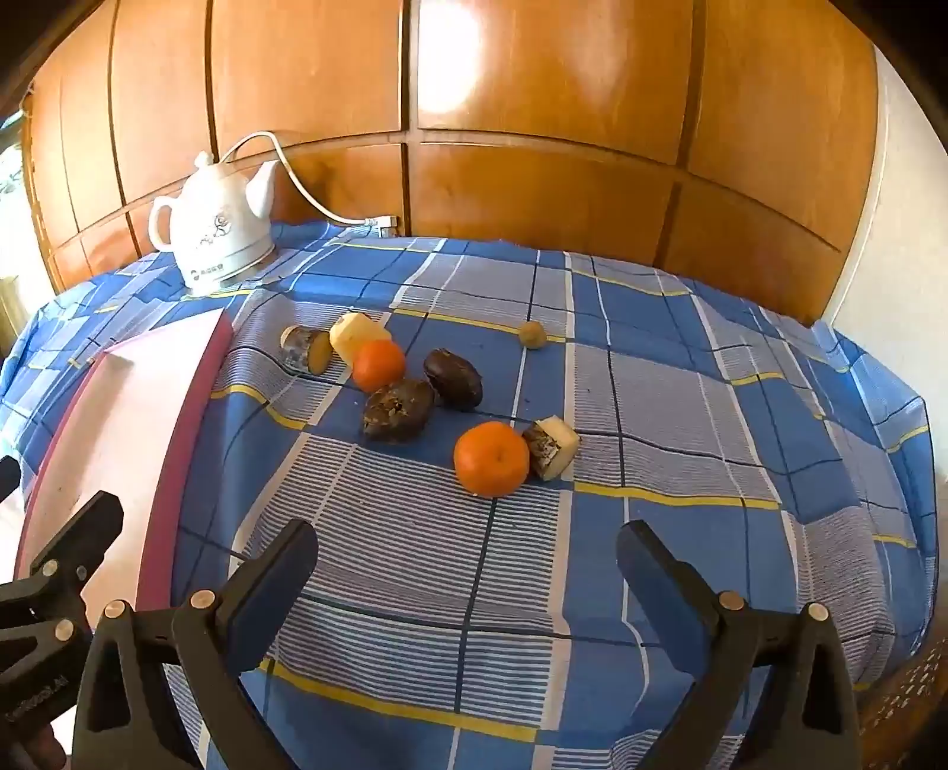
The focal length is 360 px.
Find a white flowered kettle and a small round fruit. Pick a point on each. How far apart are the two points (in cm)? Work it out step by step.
White flowered kettle: at (222, 209), depth ≈ 32.7 cm
Small round fruit: at (492, 455), depth ≈ 18.8 cm
Gap in the image plane ≈ 42.3 cm
Depth gap = 32.7 - 18.8 = 13.9 cm
Distance = √(gap in the image plane² + depth gap²) = √(42.3² + 13.9²) = 44.5 cm
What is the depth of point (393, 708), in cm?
11.7
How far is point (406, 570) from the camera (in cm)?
17.2
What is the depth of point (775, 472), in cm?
21.8
